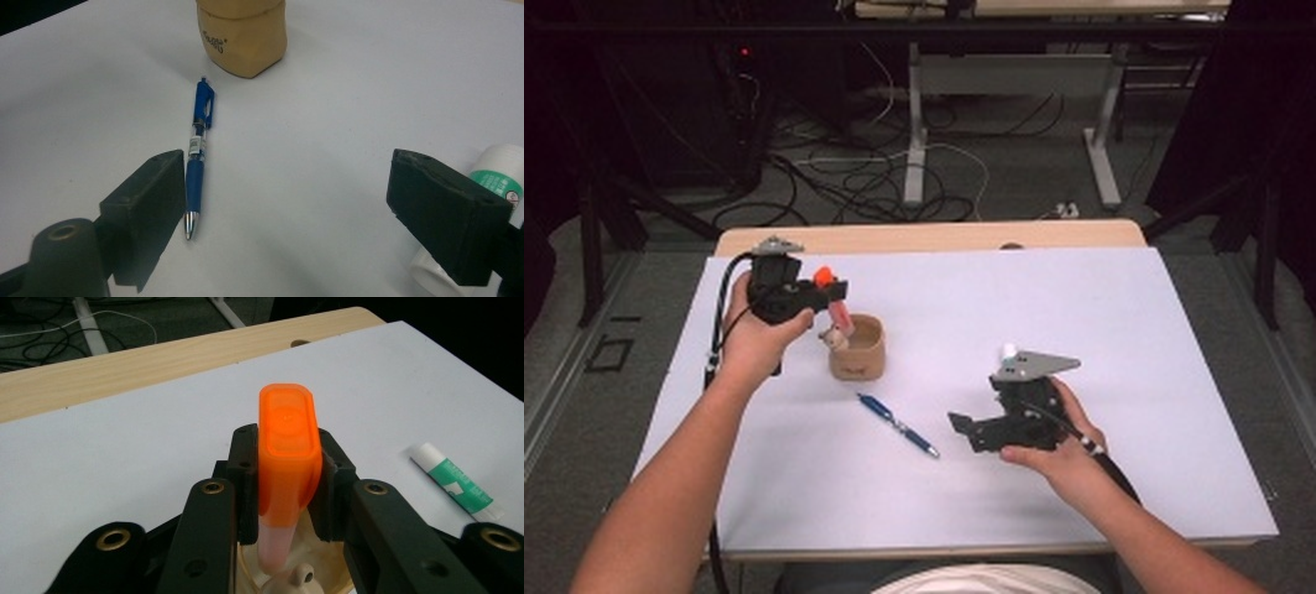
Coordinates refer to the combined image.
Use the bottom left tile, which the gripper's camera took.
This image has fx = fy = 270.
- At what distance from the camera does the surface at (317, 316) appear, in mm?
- 516 mm
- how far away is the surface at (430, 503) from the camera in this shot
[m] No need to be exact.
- 0.28 m
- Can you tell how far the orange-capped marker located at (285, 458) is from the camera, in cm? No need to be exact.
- 8 cm
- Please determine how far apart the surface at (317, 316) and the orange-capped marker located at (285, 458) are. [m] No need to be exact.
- 0.51 m
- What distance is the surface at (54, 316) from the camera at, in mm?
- 1306 mm
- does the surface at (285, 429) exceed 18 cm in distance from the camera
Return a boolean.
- False
